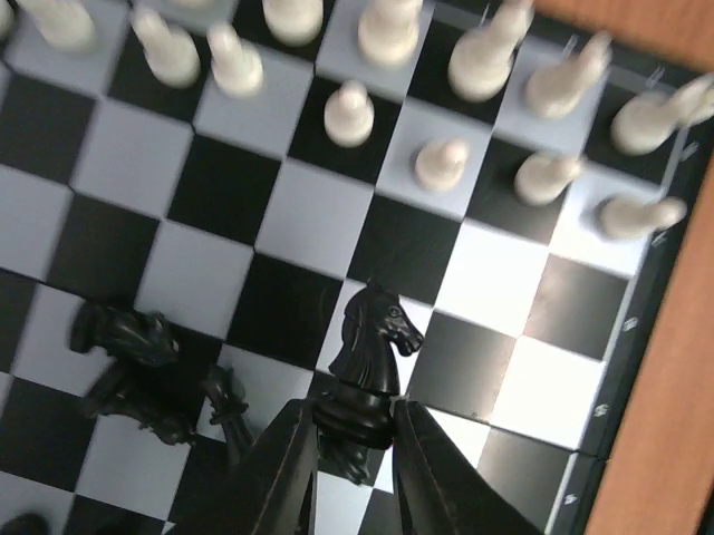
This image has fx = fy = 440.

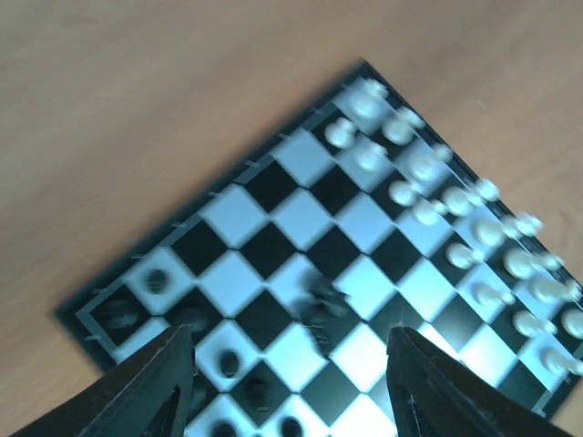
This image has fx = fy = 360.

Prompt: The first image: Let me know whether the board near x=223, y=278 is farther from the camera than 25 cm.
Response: nope

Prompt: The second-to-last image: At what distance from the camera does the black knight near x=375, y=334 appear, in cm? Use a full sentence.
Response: As far as I can tell, the black knight near x=375, y=334 is 8.9 cm from the camera.

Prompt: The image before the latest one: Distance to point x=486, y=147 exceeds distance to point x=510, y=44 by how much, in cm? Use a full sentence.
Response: The depth gap between point x=510, y=44 and the farther point x=486, y=147 is 2.4 cm.

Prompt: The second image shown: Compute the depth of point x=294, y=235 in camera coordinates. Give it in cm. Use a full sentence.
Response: The z-distance from the camera to point x=294, y=235 is 24.3 cm.

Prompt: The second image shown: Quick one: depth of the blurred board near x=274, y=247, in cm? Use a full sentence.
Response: The image puts the blurred board near x=274, y=247 at a depth of 24.0 cm.

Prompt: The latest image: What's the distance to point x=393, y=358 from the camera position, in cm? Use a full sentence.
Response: Point x=393, y=358 lies at roughly 9.1 cm from the camera.

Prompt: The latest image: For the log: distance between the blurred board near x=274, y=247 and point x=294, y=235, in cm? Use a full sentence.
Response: The straight-line distance between the blurred board near x=274, y=247 and point x=294, y=235 is 1.6 cm.

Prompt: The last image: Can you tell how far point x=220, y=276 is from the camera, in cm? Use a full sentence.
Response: Relative to the camera, point x=220, y=276 sits at a depth of 23.2 cm.

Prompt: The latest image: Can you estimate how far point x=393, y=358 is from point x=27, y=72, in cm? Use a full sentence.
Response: Measured in 3D, the distance from point x=27, y=72 to point x=393, y=358 is 30.8 cm.

